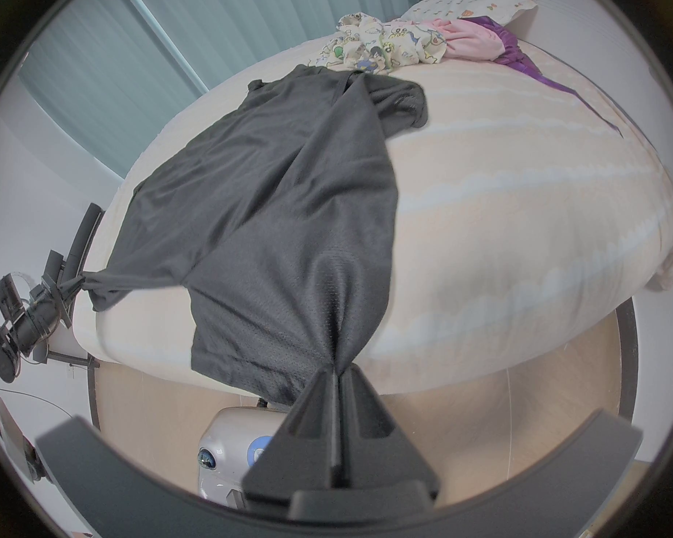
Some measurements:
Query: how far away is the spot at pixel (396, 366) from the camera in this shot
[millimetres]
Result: 90 millimetres.
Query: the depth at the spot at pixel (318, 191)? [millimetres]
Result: 121 millimetres.
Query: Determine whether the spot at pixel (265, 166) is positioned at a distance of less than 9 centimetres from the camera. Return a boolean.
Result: False
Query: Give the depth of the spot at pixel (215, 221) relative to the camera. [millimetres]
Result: 150 millimetres.
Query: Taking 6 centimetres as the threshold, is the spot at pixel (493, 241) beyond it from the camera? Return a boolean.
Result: True
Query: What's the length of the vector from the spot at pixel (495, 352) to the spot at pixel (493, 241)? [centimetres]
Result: 6.3 centimetres.
